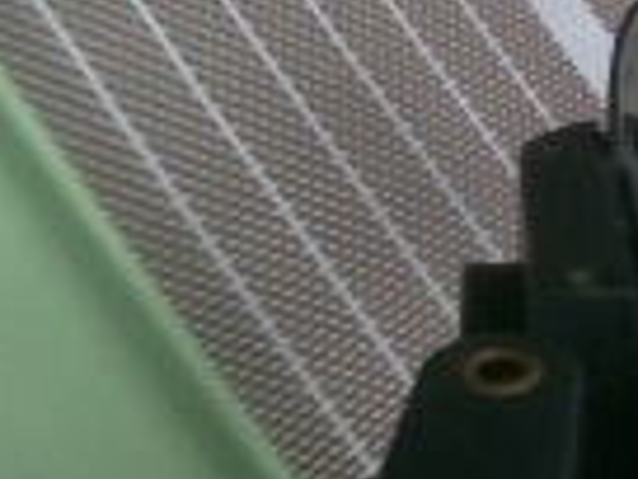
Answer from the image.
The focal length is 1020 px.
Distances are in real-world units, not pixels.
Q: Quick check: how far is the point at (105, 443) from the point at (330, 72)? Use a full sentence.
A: Between the point at (105, 443) and the point at (330, 72), the distance is 67mm.
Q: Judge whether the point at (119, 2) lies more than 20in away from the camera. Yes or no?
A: No
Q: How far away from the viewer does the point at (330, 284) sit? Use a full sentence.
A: Looking through the camera, the point at (330, 284) is about 161mm away.
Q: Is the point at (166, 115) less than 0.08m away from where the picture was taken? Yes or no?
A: No
